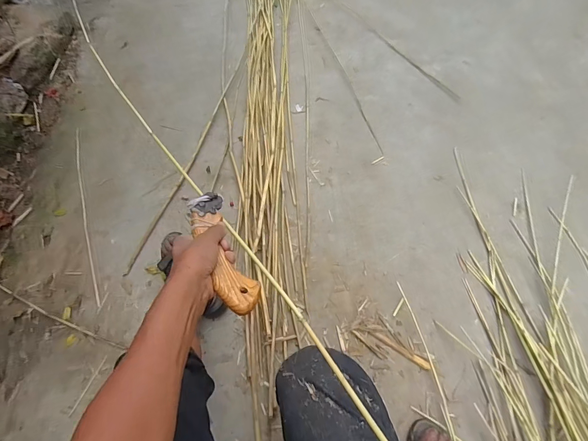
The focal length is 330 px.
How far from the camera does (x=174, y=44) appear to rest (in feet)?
5.11

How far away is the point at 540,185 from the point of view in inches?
42.90

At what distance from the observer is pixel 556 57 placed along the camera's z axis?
1478 millimetres

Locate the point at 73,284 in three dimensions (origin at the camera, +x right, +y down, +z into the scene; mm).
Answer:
(-645, 188, 969)

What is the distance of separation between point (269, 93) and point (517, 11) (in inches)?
55.42

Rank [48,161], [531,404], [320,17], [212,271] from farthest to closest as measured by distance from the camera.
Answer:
[320,17]
[48,161]
[531,404]
[212,271]

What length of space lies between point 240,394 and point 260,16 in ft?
5.23

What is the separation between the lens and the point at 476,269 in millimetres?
938

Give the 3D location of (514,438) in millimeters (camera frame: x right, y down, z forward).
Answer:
(480, 475, 721)

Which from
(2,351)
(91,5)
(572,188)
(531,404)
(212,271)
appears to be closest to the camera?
(212,271)

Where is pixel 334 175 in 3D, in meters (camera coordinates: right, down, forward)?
(0.139, -0.153, 1.136)

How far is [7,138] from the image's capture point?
1.21 meters

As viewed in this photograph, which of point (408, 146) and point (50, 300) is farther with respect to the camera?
point (408, 146)

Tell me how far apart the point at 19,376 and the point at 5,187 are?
66.6 cm

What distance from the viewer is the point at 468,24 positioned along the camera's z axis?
160.5 centimetres

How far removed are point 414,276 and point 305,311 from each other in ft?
1.05

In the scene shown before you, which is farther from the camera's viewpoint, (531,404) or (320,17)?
(320,17)

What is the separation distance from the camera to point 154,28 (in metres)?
1.65

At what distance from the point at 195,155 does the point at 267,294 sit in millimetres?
589

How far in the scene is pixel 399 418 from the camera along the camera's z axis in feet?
2.48

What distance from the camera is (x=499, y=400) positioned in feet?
2.50

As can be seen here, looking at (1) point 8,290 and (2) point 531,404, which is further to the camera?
(1) point 8,290

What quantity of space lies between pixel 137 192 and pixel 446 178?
103.0 centimetres
